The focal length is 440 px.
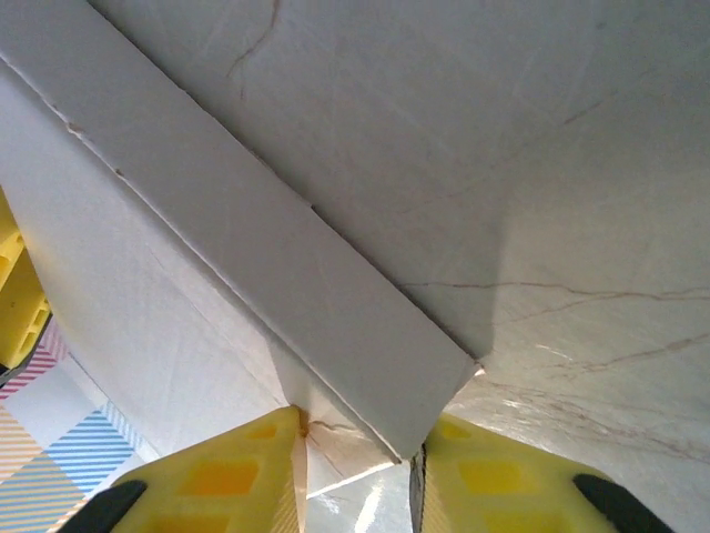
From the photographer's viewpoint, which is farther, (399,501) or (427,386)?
(399,501)

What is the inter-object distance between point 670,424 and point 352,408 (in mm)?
53

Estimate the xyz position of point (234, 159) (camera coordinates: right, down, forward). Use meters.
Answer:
(-0.025, -0.023, 0.093)

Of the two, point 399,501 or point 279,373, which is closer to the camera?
point 279,373

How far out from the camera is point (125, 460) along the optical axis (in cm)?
64.7

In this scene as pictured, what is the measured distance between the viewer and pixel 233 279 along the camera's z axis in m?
0.081

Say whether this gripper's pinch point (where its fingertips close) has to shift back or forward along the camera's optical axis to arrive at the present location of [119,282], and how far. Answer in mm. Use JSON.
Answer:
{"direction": "forward", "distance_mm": 26}

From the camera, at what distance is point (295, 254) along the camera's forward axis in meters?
0.087

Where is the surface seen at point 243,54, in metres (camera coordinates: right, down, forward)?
(-0.020, -0.041, 0.083)

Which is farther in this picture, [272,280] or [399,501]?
[399,501]

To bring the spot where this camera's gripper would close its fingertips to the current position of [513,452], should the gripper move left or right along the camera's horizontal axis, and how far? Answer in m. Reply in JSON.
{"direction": "right", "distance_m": 0.025}

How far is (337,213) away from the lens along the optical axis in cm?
9.2

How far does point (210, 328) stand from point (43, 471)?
0.679 m

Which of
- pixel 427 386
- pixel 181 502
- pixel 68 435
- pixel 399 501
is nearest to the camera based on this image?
pixel 181 502

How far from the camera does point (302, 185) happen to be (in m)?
0.094

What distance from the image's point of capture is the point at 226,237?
0.084 m

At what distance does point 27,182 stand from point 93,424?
643 millimetres

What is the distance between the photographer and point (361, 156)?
0.261 ft

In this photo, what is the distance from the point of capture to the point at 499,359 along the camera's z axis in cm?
8.7

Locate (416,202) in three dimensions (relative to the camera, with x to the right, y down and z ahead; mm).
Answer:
(12, -12, 78)

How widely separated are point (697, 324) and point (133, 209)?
0.097 m

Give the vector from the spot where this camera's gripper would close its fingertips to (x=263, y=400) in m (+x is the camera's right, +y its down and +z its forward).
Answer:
(-0.021, -0.005, 0.007)

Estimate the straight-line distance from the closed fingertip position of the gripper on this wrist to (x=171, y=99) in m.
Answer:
0.083

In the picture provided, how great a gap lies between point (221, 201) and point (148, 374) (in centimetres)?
9.8

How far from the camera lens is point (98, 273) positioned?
0.412ft

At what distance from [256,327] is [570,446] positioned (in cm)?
6.8

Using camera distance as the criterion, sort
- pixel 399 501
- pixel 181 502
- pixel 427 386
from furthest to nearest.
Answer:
pixel 399 501 > pixel 427 386 > pixel 181 502
